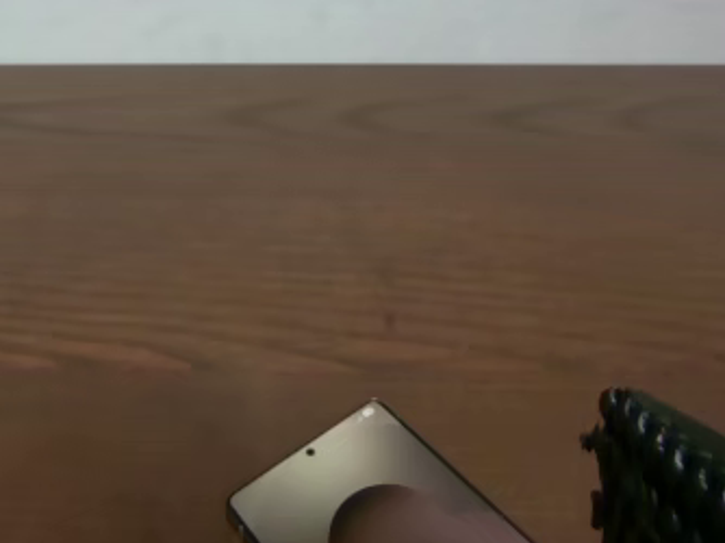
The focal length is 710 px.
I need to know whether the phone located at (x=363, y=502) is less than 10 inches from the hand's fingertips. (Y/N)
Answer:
Y.
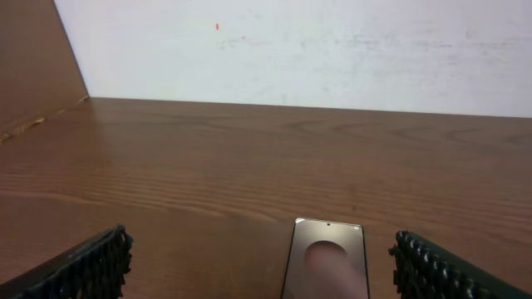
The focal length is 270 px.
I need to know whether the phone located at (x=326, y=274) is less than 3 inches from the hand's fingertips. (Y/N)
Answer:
N.
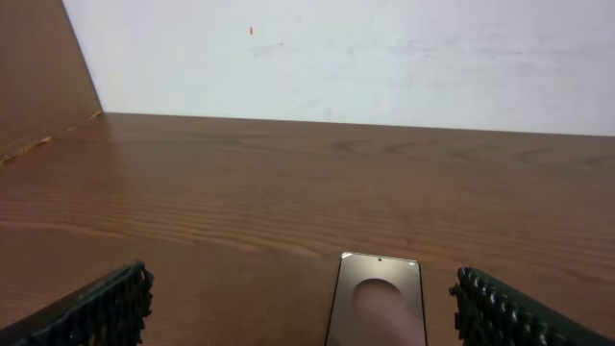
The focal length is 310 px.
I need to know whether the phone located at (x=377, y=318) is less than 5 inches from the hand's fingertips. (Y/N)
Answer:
N.
